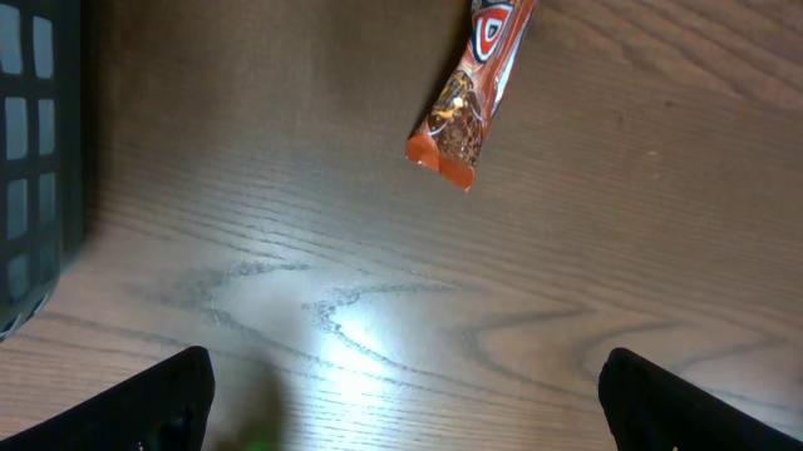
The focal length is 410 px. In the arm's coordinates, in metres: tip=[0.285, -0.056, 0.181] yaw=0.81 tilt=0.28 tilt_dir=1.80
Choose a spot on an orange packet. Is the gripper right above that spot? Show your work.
Orange packet: at (444, 144)
Spot straight below the gripper: (359, 215)
Offset right in the picture ~ 0.052 m
Offset up in the picture ~ 0.048 m
Picture right, in the arm's axes = (cos(yaw), sin(yaw)) = (cos(0.81), sin(0.81)) = (0.689, 0.724)
Picture up, in the arm's axes = (-sin(yaw), cos(yaw)) = (-0.724, 0.689)
Move = offset right * picture right + offset up * picture up = 0.052 * (0.689, 0.724) + 0.048 * (-0.724, 0.689) = (0.001, 0.071) m
New position = tip + move = (0.285, -0.056) + (0.001, 0.071) = (0.286, 0.015) m
Distance to move = sqrt(0.001**2 + 0.071**2) = 0.071 m
Lined up (within 0.02 m)? 0.071 >= 0.02, so no
